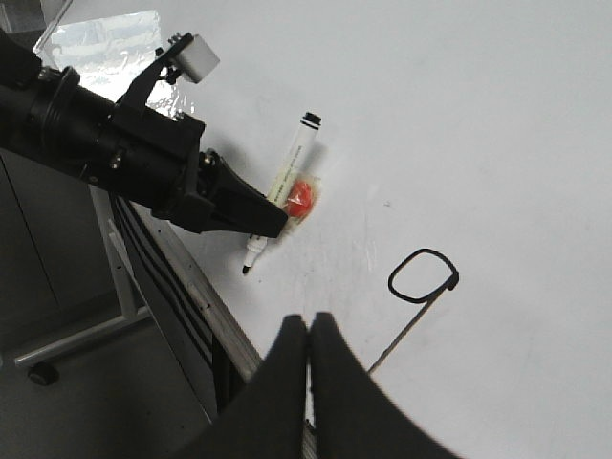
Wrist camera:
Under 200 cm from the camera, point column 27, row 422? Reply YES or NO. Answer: YES
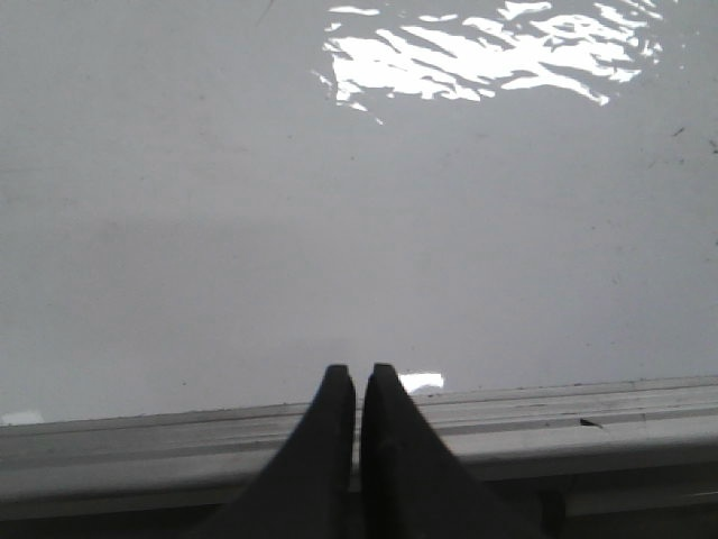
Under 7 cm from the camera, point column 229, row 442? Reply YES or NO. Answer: NO
